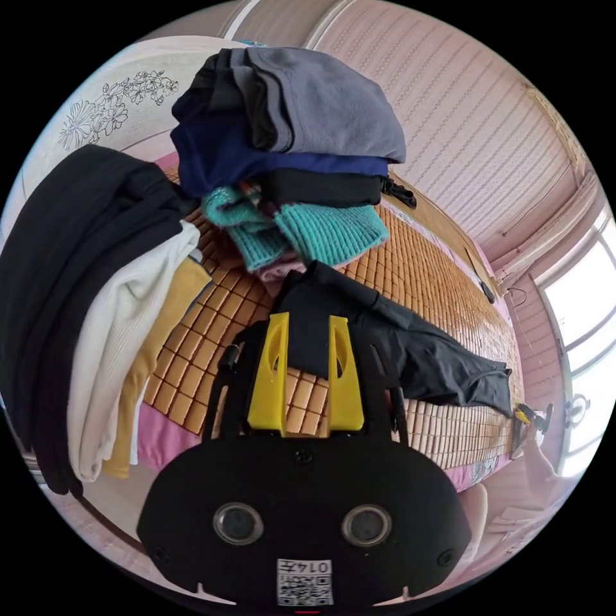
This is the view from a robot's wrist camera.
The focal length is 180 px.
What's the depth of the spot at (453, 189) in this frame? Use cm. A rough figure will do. About 145 cm.
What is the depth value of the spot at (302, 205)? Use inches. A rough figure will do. The camera is 10 in from the spot at (302, 205).
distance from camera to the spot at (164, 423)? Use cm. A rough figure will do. 22 cm.
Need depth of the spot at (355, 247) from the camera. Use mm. It's 299 mm away.
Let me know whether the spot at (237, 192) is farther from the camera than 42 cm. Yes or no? No.
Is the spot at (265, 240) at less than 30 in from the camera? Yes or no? Yes.
